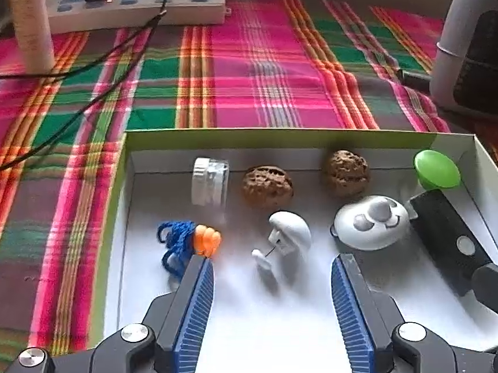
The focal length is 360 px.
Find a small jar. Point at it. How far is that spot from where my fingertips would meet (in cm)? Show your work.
Where the fingertips would meet: at (270, 266), depth ≈ 13.1 cm
Small jar: at (212, 173), depth ≈ 18.7 cm
Forward = object depth - fingertip depth = 18.7 - 13.1 = 5.6 cm
Right of the fingertips ≈ -3.1 cm
Down from the fingertips ≈ -3.5 cm
Total distance = sqrt(forward^2 + right^2 + down^2) = sqrt(5.6^2 + (-3.1)^2 + (-3.5)^2) = 7.3 cm
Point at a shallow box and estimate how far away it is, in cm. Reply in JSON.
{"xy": [272, 340], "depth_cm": 15.6}
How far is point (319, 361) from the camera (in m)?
0.150
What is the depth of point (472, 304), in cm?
17.6
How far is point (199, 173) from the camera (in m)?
0.186
